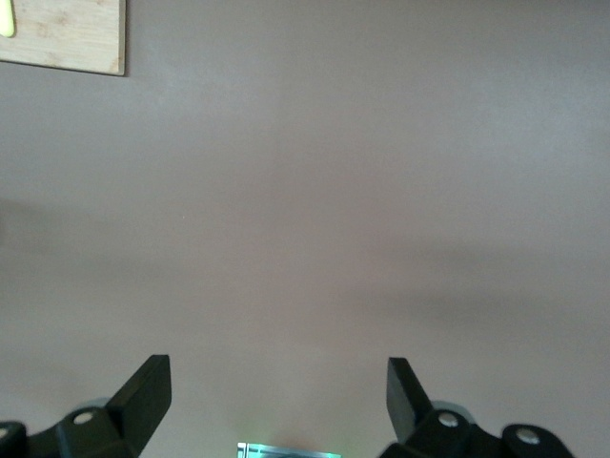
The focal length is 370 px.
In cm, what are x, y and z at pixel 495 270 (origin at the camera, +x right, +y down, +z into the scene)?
(30.1, 6.4, 58.9)

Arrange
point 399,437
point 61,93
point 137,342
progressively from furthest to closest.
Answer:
point 137,342
point 61,93
point 399,437

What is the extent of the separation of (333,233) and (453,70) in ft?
0.970

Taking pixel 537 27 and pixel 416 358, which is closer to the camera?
pixel 537 27

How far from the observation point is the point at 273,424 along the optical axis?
2.197 ft

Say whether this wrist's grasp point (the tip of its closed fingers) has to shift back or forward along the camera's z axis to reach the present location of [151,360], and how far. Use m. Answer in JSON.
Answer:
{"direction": "back", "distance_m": 0.020}

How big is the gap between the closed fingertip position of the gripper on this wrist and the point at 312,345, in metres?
0.488

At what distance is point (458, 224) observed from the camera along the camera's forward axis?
1.888 ft

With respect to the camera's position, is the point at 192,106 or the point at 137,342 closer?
the point at 192,106

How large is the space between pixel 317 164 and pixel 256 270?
198mm

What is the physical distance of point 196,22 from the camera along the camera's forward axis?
52.7cm

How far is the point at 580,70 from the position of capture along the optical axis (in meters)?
0.519

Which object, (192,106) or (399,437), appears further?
(192,106)

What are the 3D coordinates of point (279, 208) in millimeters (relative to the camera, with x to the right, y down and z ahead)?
(-44, -35, 582)

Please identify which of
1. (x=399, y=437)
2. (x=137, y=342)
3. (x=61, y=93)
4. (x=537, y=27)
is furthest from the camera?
(x=137, y=342)

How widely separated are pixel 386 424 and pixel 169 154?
59.4 centimetres

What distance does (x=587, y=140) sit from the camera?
0.540 m

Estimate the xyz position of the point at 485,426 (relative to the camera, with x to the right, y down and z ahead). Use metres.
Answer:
(0.317, 0.348, 0.650)

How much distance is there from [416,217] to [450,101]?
0.579ft

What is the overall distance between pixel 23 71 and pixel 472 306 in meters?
0.791

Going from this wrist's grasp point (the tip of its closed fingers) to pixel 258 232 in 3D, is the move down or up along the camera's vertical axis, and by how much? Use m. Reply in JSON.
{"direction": "up", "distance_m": 0.057}

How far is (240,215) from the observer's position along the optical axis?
0.587 metres

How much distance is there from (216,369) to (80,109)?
0.480 metres

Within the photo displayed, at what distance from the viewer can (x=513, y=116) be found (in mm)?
537

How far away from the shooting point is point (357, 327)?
0.620m

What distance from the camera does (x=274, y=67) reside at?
536 mm

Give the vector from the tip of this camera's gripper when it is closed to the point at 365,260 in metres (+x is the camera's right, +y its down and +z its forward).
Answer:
(0.104, -0.012, 0.431)
